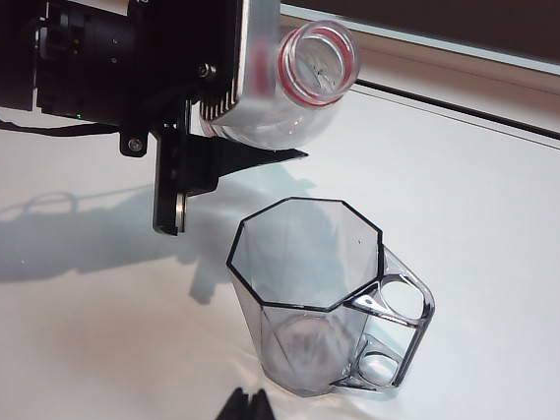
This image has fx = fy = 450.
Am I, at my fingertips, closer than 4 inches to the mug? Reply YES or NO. NO
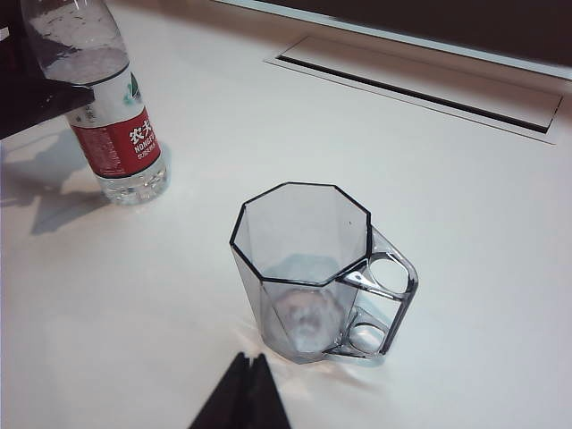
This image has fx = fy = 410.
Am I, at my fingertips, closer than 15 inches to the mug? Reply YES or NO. YES
